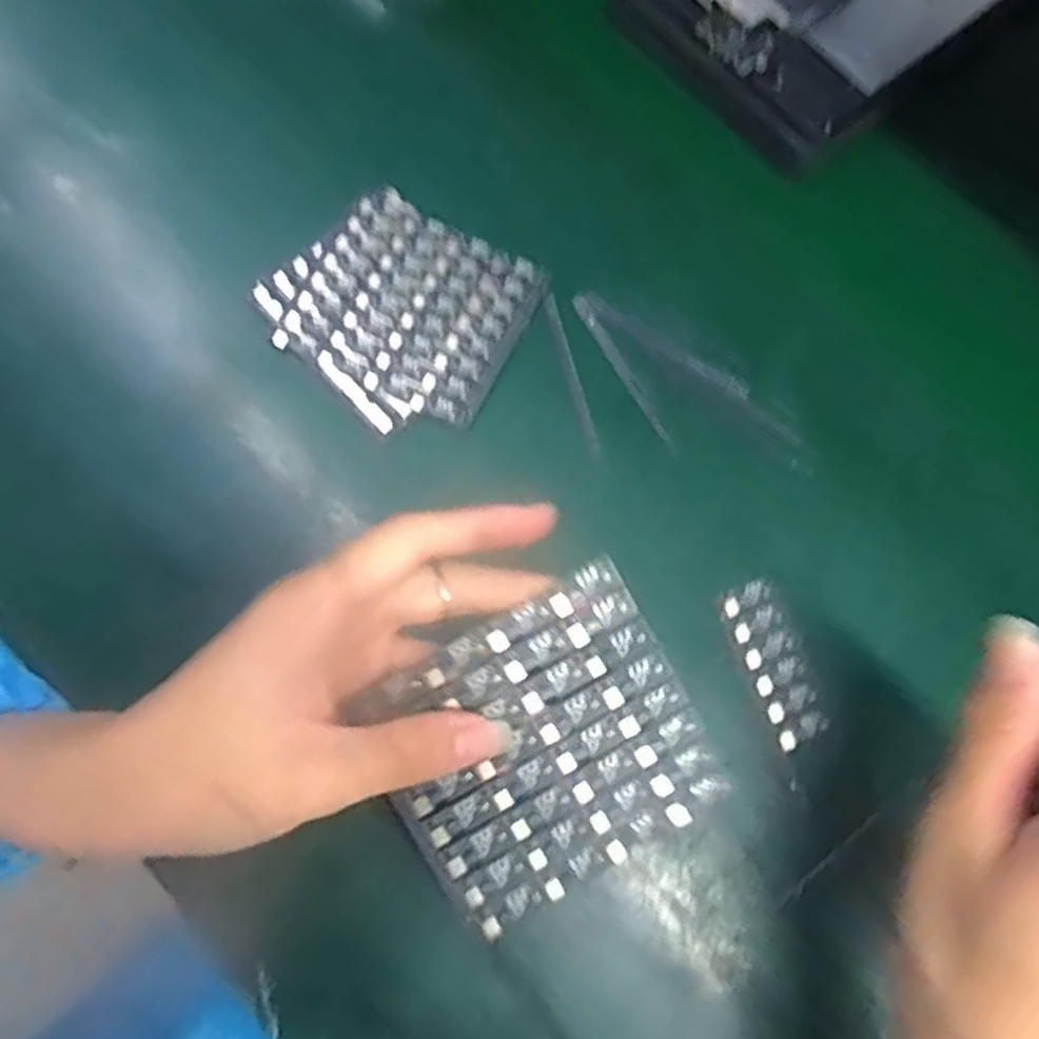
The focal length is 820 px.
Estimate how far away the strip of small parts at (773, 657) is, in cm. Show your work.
Edge pixels: (742, 585), (813, 741)
Real size ≈ 7.5 cm
Apparent size = √((813 - 742)² + (741 - 585)²) = 171 px
Distance from the camera = focal length · real size / apparent size = 820 · 7.5 / 171 = 36.0 cm
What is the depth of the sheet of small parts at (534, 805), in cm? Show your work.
Edge pixels: (404, 828), (674, 670)
Real size ≈ 10.9 cm
Apparent size = √((674 - 404)² + (828 - 670)²) = 313 px
Distance from the camera = focal length · real size / apparent size = 820 · 10.9 / 313 = 28.6 cm
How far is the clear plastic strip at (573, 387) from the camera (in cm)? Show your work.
Edge pixels: (546, 295), (598, 463)
Real size ≈ 8.6 cm
Apparent size = √((598 - 546)² + (463 - 295)²) = 176 px
Distance from the camera = focal length · real size / apparent size = 820 · 8.6 / 176 = 40.1 cm
